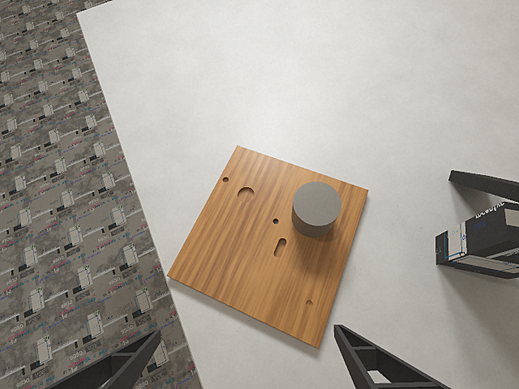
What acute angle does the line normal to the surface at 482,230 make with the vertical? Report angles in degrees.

90°.

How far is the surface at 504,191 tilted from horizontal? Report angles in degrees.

90°.

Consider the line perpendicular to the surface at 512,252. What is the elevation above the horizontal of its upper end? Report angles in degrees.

0°.

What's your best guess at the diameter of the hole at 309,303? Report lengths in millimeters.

8 millimetres.

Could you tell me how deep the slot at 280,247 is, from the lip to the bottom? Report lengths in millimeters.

8 millimetres.

